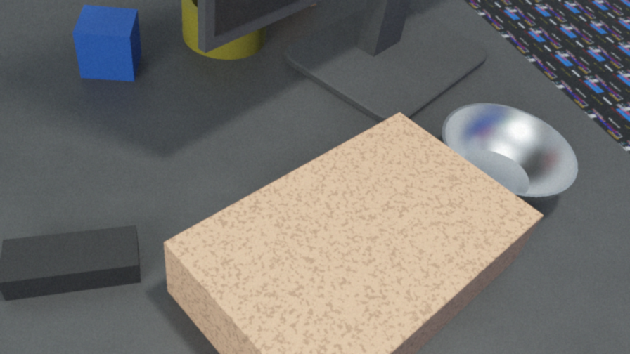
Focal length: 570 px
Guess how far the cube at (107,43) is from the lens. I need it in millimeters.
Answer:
558
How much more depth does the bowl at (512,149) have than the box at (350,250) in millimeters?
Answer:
185
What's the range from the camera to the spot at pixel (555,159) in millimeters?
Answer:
556
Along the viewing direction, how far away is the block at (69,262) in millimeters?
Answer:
405
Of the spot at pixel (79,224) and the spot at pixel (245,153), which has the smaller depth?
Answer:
spot at pixel (79,224)
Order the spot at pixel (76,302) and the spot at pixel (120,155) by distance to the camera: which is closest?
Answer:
spot at pixel (76,302)
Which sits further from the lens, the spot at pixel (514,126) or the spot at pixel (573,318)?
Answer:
spot at pixel (514,126)
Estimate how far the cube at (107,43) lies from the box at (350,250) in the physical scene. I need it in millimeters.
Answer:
333
